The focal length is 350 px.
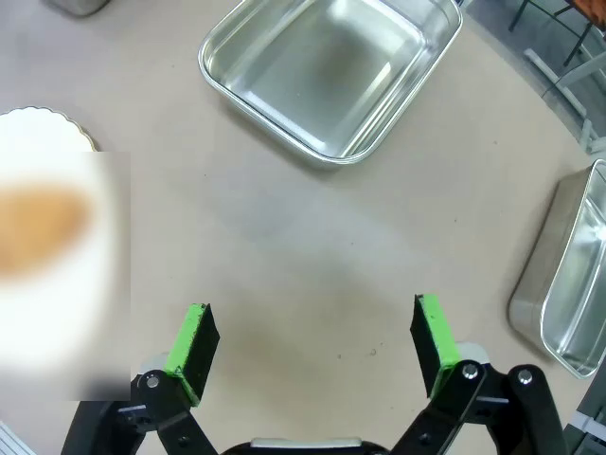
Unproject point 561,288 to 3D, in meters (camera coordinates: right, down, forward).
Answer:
(0.285, 0.055, 0.295)

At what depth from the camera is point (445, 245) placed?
0.28 m

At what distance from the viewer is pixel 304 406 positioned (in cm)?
26.4

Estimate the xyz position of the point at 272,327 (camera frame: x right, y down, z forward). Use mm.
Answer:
(-21, 72, 272)

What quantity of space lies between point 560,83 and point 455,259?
5.512 ft

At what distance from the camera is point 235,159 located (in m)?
0.29

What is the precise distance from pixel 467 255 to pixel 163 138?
0.29 meters

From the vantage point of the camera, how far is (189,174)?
286 mm

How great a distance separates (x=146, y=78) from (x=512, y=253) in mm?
397

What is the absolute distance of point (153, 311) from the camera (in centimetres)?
26.9

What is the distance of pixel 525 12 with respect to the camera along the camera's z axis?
4.130ft

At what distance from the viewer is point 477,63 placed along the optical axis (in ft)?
1.01

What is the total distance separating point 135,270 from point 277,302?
12.5cm

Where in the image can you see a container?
[331,71]

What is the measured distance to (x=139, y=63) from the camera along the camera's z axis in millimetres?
301
